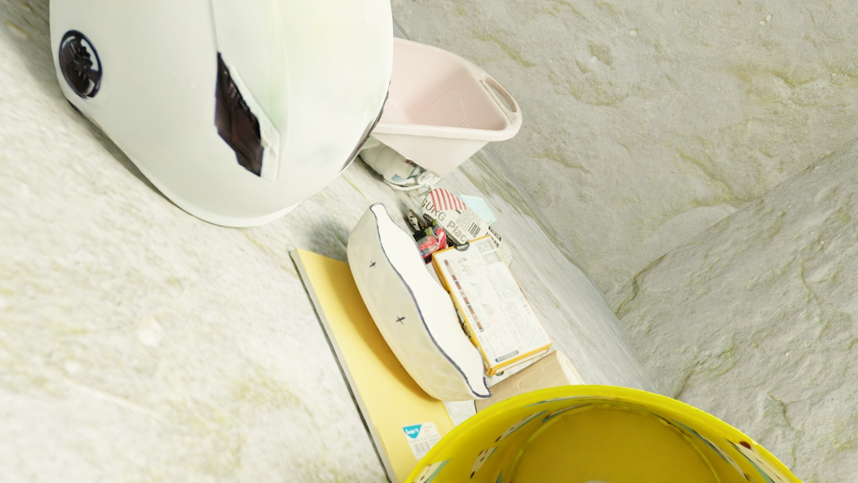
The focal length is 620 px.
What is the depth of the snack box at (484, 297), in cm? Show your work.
Edge pixels: (468, 242), (527, 361)
Actual size ≈ 14.8 cm
Size in the image = √((527 − 468)² + (361 − 242)²) = 133 px
Distance from the camera = focal length × actual size / size in the image = 620 × 14.8 / 133 = 69.0 cm
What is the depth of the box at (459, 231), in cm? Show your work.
Edge pixels: (407, 214), (512, 256)
Actual size ≈ 16.0 cm
Size in the image = √((512 − 407)² + (256 − 214)²) = 113 px
Distance from the camera = focal length × actual size / size in the image = 620 × 16.0 / 113 = 87.8 cm
